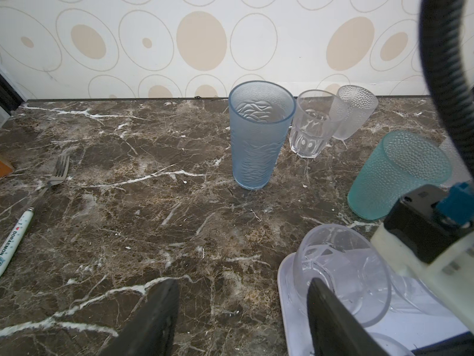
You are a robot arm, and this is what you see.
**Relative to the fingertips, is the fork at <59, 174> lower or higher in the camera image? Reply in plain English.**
In the camera image, the fork at <59, 174> appears higher than the fingertips.

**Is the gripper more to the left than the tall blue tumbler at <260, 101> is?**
yes

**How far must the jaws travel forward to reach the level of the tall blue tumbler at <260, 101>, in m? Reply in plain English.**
The forward offset of the tall blue tumbler at <260, 101> from the gripper's fingertips along the approach axis is 0.234 m.

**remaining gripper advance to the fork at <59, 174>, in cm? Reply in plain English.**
Moving straight along its axis, the tool tip reaches the level of the fork at <59, 174> after 24.1 cm.

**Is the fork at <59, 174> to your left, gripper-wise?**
yes

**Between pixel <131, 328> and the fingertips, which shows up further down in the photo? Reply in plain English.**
Pixel <131, 328> is further down in the photo.

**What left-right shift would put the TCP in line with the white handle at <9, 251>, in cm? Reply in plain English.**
The lateral move that lines the hand up with the white handle at <9, 251> is 29.4 cm left.

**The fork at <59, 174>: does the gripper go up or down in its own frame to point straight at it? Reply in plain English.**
In the gripper's frame, pointing straight at the fork at <59, 174> requires the gripper to move down.

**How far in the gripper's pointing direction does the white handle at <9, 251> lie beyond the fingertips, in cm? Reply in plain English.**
Looking down the gripper's axis, the fingertips are behind the white handle at <9, 251> by 13.0 cm.

